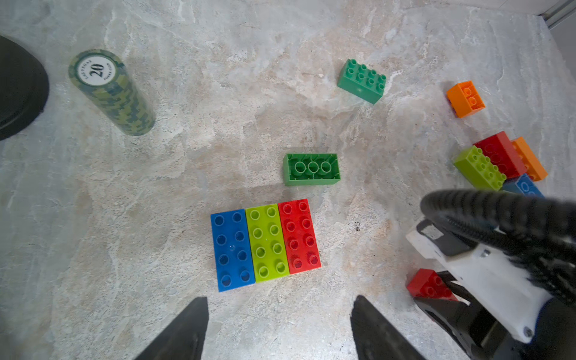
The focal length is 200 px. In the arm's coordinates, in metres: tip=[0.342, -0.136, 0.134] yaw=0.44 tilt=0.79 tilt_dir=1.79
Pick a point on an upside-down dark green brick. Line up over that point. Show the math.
Upside-down dark green brick: pixel (311, 169)
Where the gripper would land: (259, 280)
Gap right in the picture: about 0.061 m
Gap up in the picture: about 0.109 m
Picture right, in the arm's axes = (cos(yaw), sin(yaw)) = (cos(0.44), sin(0.44)) = (0.905, 0.426)
Picture up, in the arm's axes = (-sin(yaw), cos(yaw)) = (-0.426, 0.905)
Move = gap right * picture right + gap up * picture up = 0.061 * (0.905, 0.426) + 0.109 * (-0.426, 0.905) = (0.009, 0.125) m
New position = tip + move = (0.342, -0.136) + (0.009, 0.125) = (0.351, -0.011) m
Length of the move = sqrt(0.009^2 + 0.125^2) = 0.125 m
Lined up before moving (within 0.02 m)? 0.125 >= 0.02, so no
